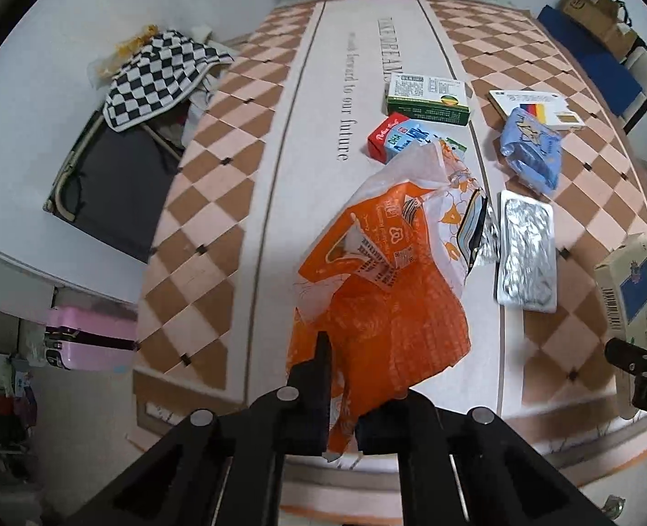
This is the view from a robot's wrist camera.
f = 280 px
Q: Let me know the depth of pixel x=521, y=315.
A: 19.5 cm.
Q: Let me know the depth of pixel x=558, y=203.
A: 21.2 cm.
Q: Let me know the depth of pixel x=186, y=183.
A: 32.7 cm.
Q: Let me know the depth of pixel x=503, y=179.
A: 23.5 cm.
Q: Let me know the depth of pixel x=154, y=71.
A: 65.4 cm.
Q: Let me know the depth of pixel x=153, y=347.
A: 26.4 cm.
